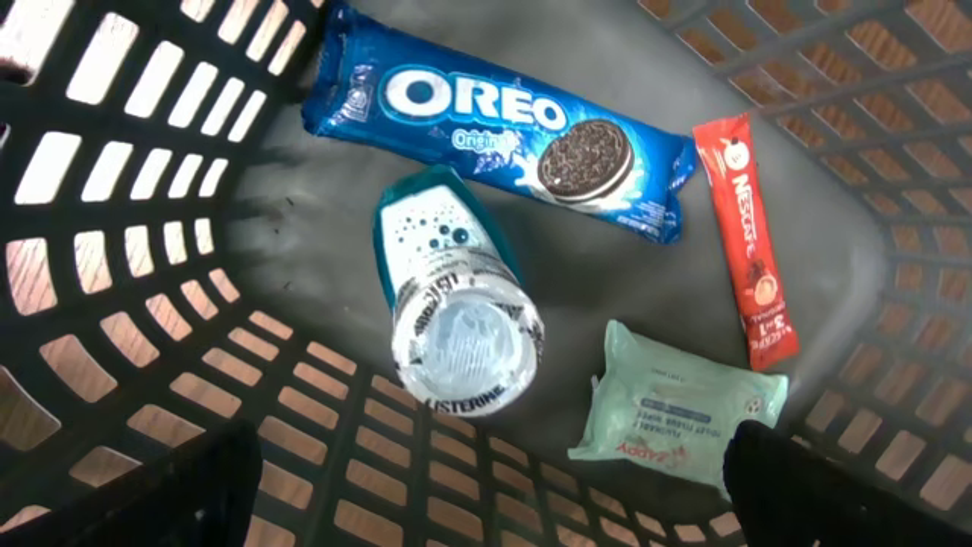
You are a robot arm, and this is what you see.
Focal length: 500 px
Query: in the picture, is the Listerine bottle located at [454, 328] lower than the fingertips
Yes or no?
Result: No.
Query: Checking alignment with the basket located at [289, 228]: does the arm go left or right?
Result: Left.
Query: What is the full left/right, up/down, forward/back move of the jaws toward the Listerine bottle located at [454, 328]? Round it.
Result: Left by 0.01 meters, up by 0.02 meters and forward by 0.01 meters.
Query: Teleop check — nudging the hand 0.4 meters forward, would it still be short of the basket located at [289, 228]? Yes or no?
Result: No.
